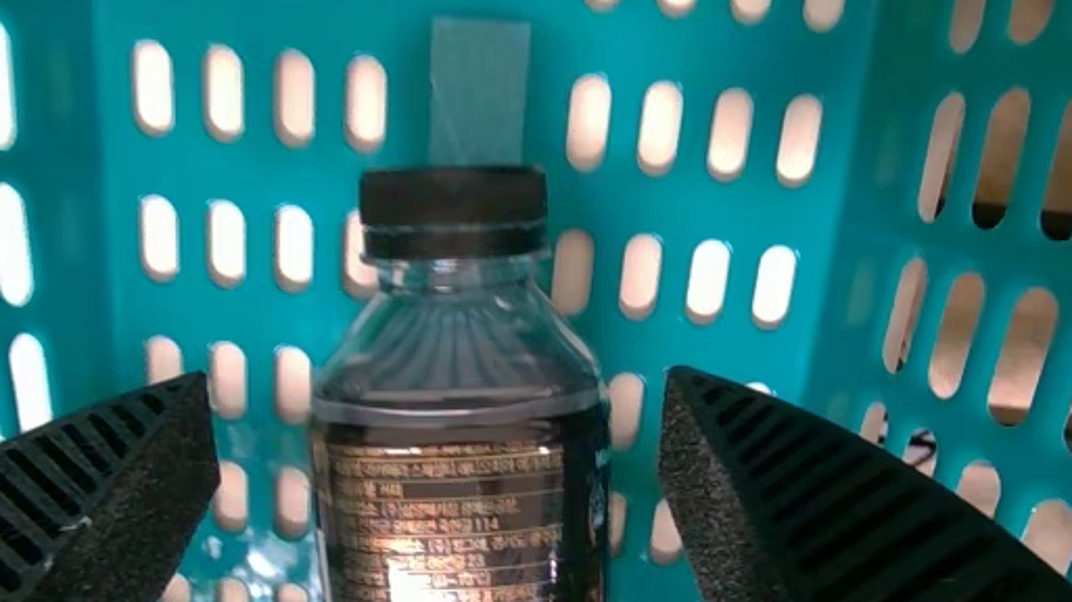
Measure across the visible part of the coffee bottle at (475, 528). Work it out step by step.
Real span ≈ 6.2 cm
Edge pixels: (316, 528), (602, 528)
Span in pixels = 602 - 316 = 286 px
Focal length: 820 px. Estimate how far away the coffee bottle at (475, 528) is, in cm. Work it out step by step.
Distance from the camera = focal length · real span / span in pixels = 820 · 6.2 / 286 = 17.8 cm
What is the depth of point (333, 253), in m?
0.22
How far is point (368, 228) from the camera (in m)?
0.17
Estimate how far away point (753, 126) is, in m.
0.21
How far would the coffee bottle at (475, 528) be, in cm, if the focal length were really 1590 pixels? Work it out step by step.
Distance from the camera = focal length · real span / span in pixels = 1590 · 6.2 / 286 = 34.5 cm
